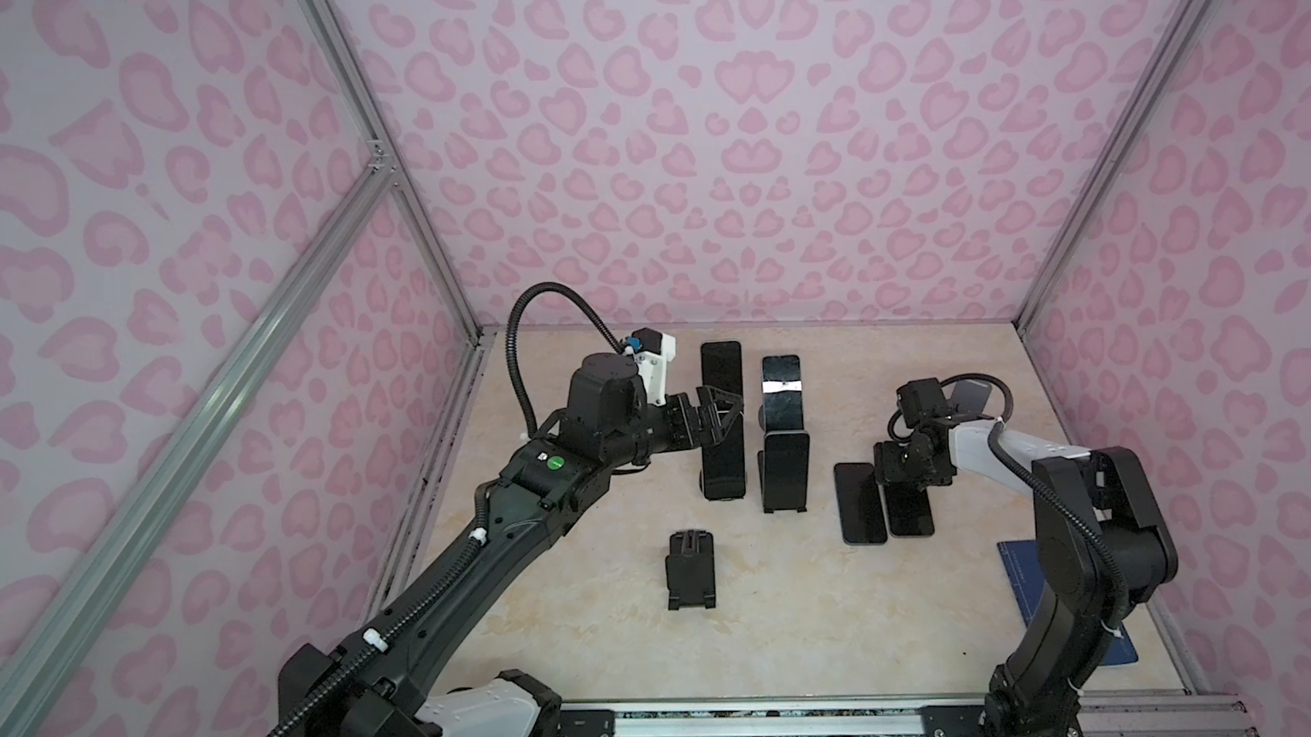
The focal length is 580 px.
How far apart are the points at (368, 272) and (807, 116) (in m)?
0.750
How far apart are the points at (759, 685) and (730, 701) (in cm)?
4.5
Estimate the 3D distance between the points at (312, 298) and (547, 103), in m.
0.447
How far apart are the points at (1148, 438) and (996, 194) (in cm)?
48.4
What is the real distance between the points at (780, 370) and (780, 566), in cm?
33.1
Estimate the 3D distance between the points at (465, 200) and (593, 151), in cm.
25.3
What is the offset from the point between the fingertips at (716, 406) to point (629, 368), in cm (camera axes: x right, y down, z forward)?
-8.7, -4.7, -16.6
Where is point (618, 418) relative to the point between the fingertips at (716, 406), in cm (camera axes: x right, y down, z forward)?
-9.9, 0.4, -16.7
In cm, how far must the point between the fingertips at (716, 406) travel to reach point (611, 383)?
21.7
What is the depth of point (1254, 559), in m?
0.764
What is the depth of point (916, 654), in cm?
82.2
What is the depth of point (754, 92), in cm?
90.9
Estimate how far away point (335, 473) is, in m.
0.848
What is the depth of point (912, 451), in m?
0.841
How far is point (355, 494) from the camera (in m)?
0.892
